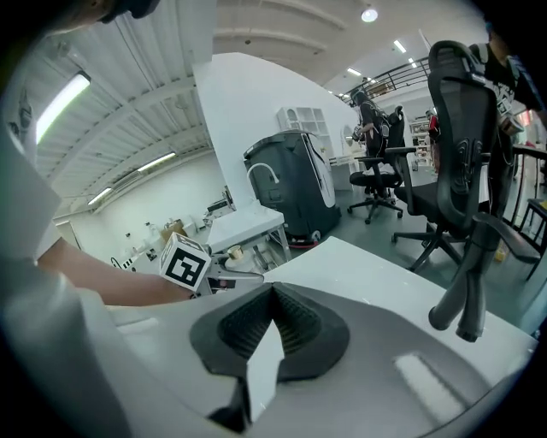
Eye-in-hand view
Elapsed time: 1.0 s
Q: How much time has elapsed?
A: 1.0 s
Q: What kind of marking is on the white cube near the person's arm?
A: It has a black-and-white square marker pattern, like a fiducial tag.
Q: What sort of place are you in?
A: I'm in a large indoor workspace that looks like a lab or workshop, with white walls and a high ceiling.
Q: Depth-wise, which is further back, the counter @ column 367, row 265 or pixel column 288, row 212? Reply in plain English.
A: Between the counter @ column 367, row 265 and pixel column 288, row 212, the one lying at greater depth is pixel column 288, row 212.
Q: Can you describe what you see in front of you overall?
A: I see a bright, open indoor workspace through a wide, fisheye-like view, with a dark gripper part at the bottom and a bare arm on the left beside a cube. Behind them are white work surfaces, a large dark grey unit and black office chairs. A few people are in the background on the right, and long lights hang from the ceiling.
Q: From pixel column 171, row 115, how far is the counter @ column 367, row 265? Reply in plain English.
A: The straight-line distance between pixel column 171, row 115 and the counter @ column 367, row 265 is 3302 mm.
